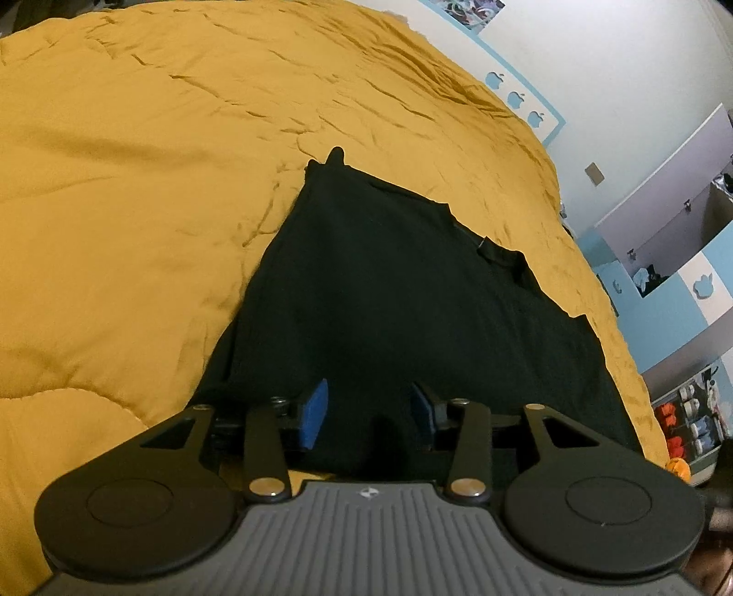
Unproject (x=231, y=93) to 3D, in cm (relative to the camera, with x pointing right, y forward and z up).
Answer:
(-14.9, 30.1, 23.4)

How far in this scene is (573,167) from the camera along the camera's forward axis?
1.606m

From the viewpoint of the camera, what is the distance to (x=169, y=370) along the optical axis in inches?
5.25

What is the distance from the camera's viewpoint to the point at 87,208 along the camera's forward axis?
0.129m

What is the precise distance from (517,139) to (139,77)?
153.9 centimetres

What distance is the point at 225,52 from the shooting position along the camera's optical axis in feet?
1.158

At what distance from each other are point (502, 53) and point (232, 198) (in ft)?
5.735

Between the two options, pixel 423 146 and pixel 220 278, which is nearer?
pixel 220 278

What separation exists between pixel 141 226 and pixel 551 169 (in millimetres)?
1749

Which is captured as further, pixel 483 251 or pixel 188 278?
pixel 483 251

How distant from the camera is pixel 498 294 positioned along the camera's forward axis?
0.380 meters

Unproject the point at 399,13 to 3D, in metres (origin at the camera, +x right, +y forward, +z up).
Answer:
(0.156, 1.165, 1.387)

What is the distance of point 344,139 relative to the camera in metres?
0.414

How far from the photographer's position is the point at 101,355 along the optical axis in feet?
0.361

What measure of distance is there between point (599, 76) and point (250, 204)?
201.2 cm

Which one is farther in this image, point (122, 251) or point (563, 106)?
point (563, 106)

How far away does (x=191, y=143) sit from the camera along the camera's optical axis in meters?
0.217

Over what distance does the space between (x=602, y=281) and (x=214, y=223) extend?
6.816 ft

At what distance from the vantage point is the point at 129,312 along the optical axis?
12.8cm

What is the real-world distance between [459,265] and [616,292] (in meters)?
1.745

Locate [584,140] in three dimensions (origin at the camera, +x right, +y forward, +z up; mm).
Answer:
(1233, 1480, 938)

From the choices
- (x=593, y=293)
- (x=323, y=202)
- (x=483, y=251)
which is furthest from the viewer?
(x=593, y=293)

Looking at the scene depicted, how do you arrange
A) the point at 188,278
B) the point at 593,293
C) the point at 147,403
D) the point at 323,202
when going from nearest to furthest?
the point at 147,403, the point at 188,278, the point at 323,202, the point at 593,293
